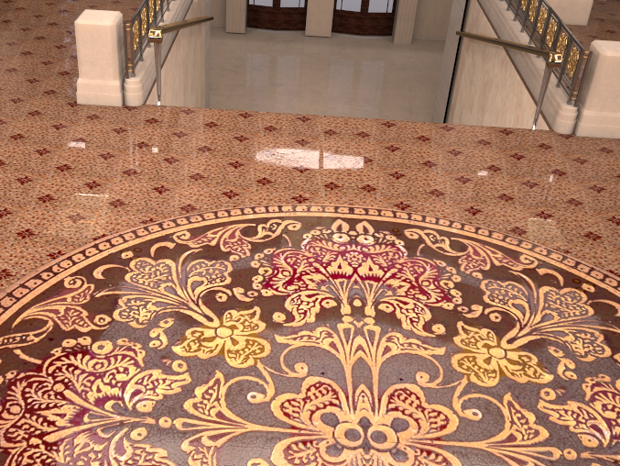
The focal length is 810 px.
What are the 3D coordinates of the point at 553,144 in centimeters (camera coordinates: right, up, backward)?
(228, 82, -788)

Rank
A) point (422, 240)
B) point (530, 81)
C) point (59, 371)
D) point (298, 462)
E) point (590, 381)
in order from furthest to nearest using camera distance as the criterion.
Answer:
point (530, 81) → point (422, 240) → point (590, 381) → point (59, 371) → point (298, 462)

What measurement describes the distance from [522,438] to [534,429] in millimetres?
108

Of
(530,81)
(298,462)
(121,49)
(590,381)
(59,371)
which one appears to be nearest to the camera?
(298,462)

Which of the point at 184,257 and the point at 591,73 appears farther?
the point at 591,73

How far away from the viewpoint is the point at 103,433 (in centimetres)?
421

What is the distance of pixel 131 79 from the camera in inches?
310

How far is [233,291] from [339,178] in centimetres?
191

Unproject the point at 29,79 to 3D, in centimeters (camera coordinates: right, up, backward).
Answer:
(-294, 161, -839)

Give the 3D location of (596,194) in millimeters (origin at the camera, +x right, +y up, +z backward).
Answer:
(2407, 310, -7043)

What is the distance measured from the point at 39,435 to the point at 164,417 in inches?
26.4

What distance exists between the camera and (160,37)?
752 cm

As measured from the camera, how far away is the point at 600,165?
24.8ft

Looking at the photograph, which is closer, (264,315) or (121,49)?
(264,315)

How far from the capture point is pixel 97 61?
773 centimetres

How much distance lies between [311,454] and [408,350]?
1.11 metres

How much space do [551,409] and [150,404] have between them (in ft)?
7.52

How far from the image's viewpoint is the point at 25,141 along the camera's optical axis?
281 inches

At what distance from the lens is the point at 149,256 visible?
5.72 meters

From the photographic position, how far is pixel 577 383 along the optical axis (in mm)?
4906

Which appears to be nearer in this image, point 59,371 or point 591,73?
point 59,371

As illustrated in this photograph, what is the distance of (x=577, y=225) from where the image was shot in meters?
6.57

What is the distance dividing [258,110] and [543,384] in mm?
11594
